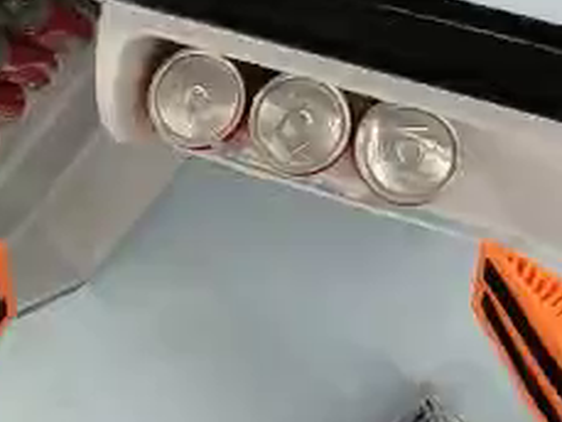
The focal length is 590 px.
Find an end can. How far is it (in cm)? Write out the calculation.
Location: (408, 153)
Edges: (353, 138), (453, 172)
Apparent size = √((453 − 353)² + (172 − 138)²) = 106 px
Physical size ≈ 5.4 cm
Distance = focal length × physical size / apparent size = 590 × 5.4 / 106 = 30.1 cm
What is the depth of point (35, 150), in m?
0.728
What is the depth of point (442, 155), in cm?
30.6
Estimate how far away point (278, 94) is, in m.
0.316
